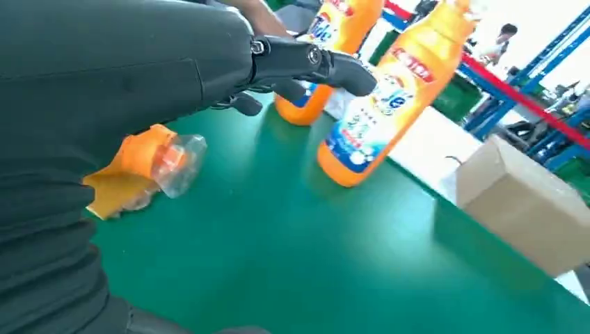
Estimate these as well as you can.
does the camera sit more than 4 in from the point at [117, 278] Yes
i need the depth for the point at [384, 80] Estimated at 33.0 cm.
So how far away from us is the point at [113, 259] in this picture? 22.0 cm, roughly.
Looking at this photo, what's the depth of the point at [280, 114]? Roughly 45.8 cm from the viewpoint.
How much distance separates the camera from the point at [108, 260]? That's 21.8 cm.
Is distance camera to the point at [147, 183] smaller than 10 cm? No
